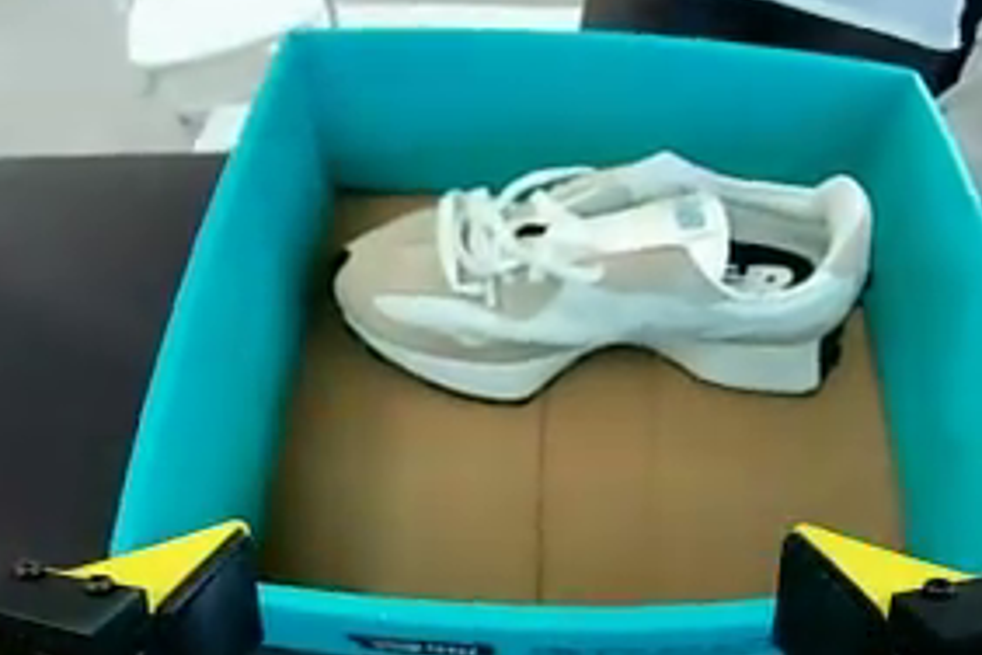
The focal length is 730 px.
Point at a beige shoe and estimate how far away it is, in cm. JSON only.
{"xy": [614, 270], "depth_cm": 33.2}
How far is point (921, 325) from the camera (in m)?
0.370
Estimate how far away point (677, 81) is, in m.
0.403
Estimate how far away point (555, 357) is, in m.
0.385
